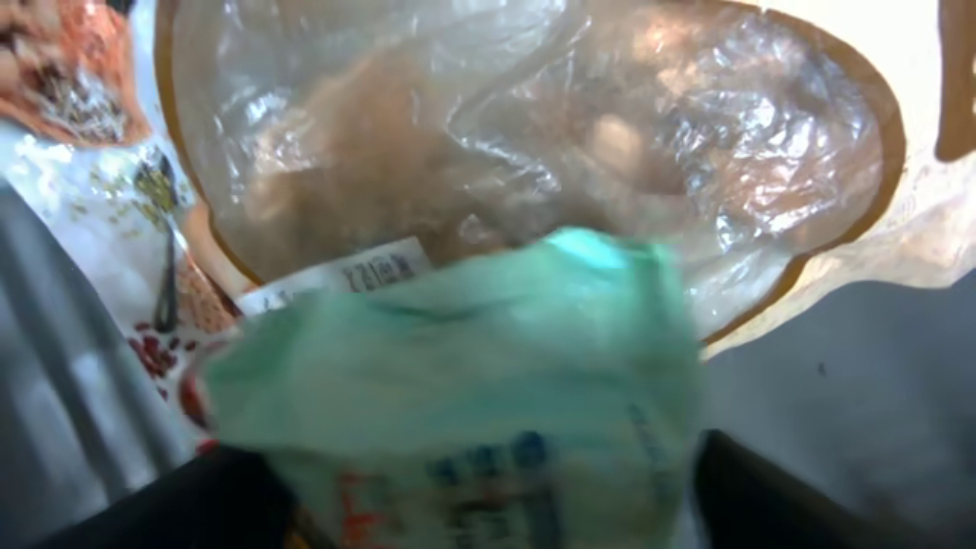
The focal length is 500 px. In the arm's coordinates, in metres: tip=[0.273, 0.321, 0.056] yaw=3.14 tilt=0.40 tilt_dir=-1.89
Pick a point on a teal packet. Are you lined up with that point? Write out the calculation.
Teal packet: at (462, 403)
Spot straight below the gripper: (484, 451)
Offset right in the picture ≈ -0.005 m
Offset up in the picture ≈ 0.016 m
Picture right, in the arm's axes = (cos(yaw), sin(yaw)) = (cos(3.14), sin(3.14)) = (-1.000, 0.002)
Picture up, in the arm's axes = (-sin(yaw), cos(yaw)) = (-0.002, -1.000)
Move = offset right · picture right + offset up · picture up = -0.005 · (-1.000, 0.002) + 0.016 · (-0.002, -1.000) = (0.005, -0.016) m
New position = tip + move = (0.273, 0.321) + (0.005, -0.016) = (0.278, 0.305) m
Distance to move = √(0.005² + (-0.016)²) = 0.017 m
Lined up (within 0.02 m)? 0.017 < 0.02, so yes
